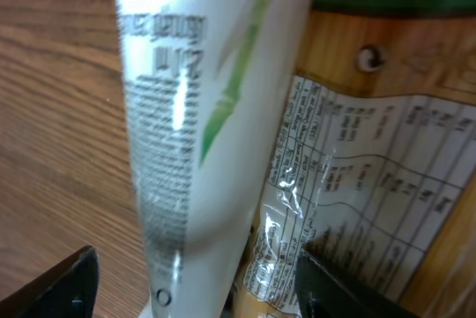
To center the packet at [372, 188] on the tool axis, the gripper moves 2.1 in to the right and 1.1 in up.
